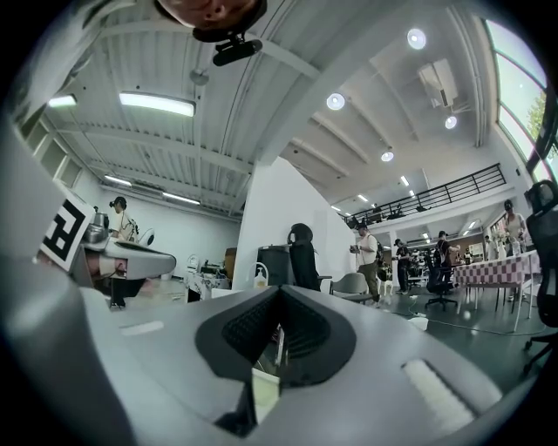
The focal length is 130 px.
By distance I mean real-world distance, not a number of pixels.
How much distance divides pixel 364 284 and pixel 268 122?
2488mm

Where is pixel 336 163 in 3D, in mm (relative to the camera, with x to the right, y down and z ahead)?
(2840, -2934, 6232)

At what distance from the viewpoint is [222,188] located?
3374mm

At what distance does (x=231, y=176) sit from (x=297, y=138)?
3810 mm

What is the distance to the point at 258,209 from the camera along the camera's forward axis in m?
1.837

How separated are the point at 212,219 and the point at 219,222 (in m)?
0.275

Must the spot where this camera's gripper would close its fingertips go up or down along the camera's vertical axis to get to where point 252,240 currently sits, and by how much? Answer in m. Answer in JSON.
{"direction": "down", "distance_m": 0.227}

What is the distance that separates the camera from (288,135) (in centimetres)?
146.6

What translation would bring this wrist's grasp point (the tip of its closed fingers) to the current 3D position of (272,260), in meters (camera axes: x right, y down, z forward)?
(-0.094, 0.408, 1.305)

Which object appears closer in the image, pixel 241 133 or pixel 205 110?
pixel 205 110

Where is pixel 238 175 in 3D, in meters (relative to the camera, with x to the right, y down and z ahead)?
(-0.969, -0.990, 2.778)

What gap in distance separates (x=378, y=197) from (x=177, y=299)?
8.374 m

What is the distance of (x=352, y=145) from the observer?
496.0 cm

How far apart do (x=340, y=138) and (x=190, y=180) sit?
575.3cm

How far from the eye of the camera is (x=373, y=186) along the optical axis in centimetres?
551.1

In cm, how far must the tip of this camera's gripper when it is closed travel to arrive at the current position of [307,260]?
77.4

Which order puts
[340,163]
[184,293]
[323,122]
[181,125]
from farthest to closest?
[340,163], [323,122], [184,293], [181,125]

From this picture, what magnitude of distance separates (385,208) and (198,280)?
7124 millimetres

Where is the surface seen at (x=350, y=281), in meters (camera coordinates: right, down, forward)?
(0.842, 0.758, 1.394)

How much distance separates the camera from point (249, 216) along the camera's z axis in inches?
67.98

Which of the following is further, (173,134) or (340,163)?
(340,163)

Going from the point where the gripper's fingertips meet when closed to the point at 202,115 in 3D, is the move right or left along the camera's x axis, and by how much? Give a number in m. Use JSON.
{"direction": "left", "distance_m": 1.060}

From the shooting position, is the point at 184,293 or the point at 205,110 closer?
the point at 205,110

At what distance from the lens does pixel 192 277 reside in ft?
4.897

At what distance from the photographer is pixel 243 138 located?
1.813 m

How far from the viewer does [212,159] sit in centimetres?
205.4

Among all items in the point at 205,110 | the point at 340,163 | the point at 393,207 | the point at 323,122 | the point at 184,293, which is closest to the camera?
the point at 205,110
